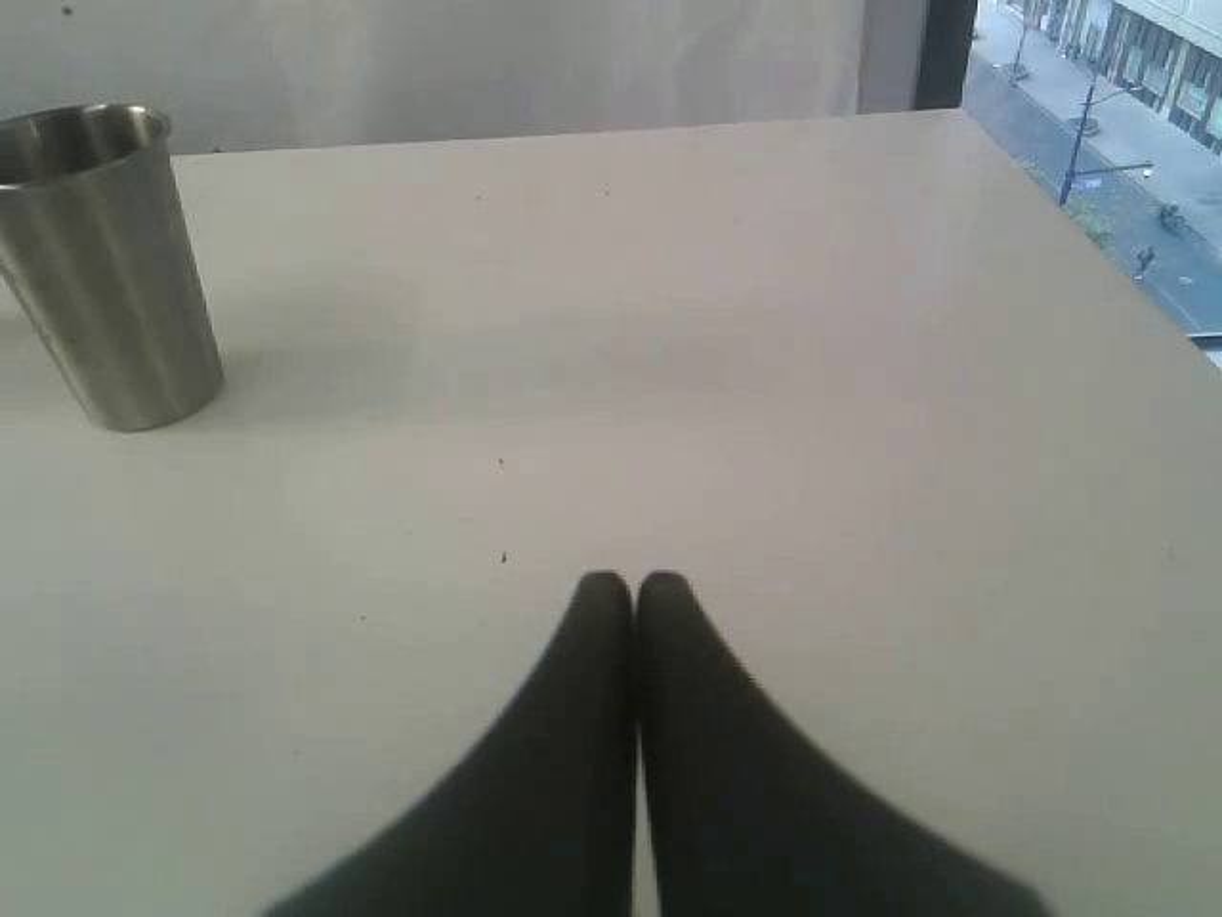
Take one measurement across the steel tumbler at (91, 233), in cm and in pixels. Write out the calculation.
Physical size ≈ 14.6 cm
Endpoints: (64, 108), (135, 431)
Size in pixels = sqrt((135 - 64)^2 + (431 - 108)^2) = 331 px
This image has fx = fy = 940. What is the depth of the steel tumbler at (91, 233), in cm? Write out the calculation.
Distance = focal length * physical size / size in pixels = 940 * 14.6 / 331 = 41.5 cm
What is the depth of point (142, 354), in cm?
41.6
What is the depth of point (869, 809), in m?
0.07
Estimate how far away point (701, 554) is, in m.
0.36
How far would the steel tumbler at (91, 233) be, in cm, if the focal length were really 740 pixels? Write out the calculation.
Distance = focal length * physical size / size in pixels = 740 * 14.6 / 331 = 32.6 cm
